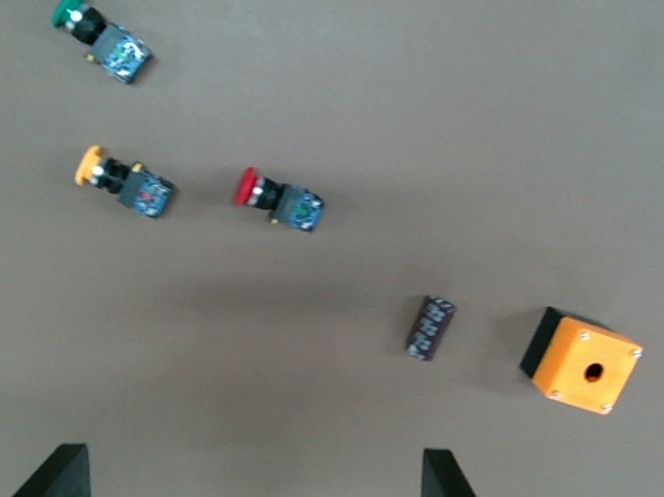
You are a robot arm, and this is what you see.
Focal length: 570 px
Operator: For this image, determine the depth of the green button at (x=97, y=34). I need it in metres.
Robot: approximately 0.466 meters
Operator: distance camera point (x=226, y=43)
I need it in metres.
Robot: approximately 0.502 meters
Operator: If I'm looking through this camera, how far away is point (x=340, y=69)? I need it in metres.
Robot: approximately 0.522 meters
